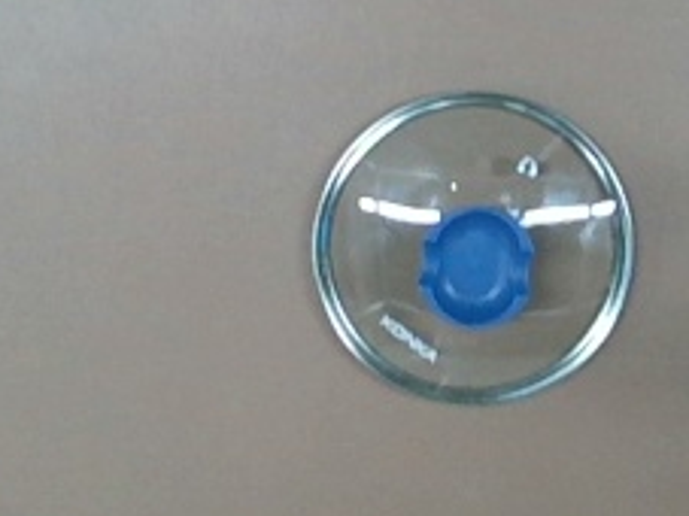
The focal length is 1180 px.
In which direction, right or left, would the lid travel across the frame if it were taken away from the middle? Right
Where would you grab the lid, its right or left side, to pull it in toward the middle of the image? Left
